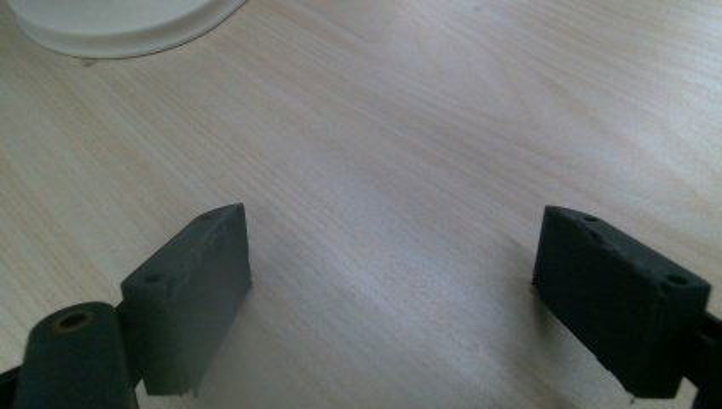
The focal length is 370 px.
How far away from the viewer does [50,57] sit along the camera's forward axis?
14.7 centimetres

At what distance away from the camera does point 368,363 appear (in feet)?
0.307

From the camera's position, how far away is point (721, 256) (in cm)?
10.8

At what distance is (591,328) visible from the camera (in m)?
0.073

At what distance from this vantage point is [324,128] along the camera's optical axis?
130 mm

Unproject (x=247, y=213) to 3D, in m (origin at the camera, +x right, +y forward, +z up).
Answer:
(-0.035, 0.114, -0.003)

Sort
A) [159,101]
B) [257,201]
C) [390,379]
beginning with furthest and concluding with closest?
[159,101]
[257,201]
[390,379]

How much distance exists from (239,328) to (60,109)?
4.28 inches

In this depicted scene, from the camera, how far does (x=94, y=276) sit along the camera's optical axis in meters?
0.104

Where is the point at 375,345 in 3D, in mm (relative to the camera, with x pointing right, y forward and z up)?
(4, 96, -36)

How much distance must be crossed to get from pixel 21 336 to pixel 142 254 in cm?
3.2

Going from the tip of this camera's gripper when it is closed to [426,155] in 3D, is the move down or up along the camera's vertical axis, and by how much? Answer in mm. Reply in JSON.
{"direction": "up", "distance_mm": 23}

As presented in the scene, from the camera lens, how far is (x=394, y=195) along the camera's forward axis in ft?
0.384

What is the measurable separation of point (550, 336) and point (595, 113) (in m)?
0.085

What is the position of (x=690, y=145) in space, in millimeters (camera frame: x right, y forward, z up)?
(115, 128, 20)

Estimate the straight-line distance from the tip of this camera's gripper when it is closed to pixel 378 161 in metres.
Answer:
0.024

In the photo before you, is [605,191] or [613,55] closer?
[605,191]

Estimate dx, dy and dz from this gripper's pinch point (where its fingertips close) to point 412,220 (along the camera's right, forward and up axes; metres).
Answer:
(0.007, 0.001, 0.001)

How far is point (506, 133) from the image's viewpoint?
0.425 feet

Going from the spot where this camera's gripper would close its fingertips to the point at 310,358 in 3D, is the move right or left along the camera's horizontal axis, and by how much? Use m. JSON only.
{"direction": "left", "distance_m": 0.021}

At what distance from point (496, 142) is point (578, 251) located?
0.060 metres

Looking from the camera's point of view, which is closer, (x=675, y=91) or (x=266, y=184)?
(x=266, y=184)

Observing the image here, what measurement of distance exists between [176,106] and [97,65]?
42 millimetres

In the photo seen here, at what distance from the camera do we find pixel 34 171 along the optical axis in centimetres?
12.1

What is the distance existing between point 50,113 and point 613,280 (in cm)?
17.8

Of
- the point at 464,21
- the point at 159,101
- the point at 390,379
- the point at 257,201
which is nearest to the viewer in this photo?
the point at 390,379

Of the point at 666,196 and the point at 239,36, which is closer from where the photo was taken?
the point at 666,196
